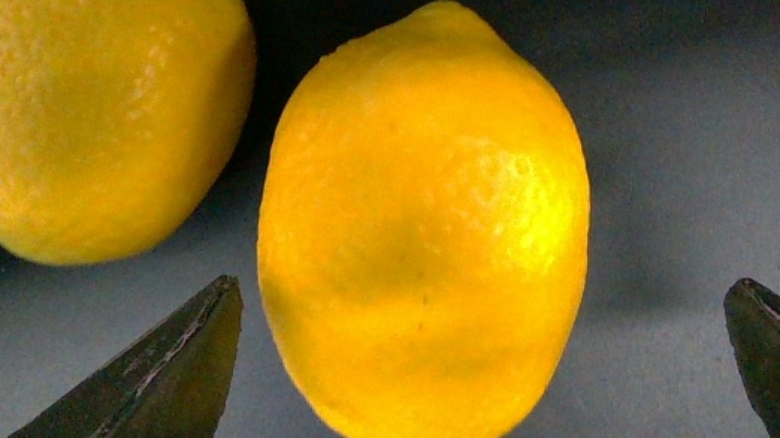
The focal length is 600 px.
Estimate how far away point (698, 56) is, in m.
0.142
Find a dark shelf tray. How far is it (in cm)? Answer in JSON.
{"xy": [731, 100], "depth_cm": 14.2}
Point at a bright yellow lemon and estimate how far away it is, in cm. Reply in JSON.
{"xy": [423, 235], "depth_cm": 9.1}
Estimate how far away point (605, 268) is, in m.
0.148
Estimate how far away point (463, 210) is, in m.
0.091
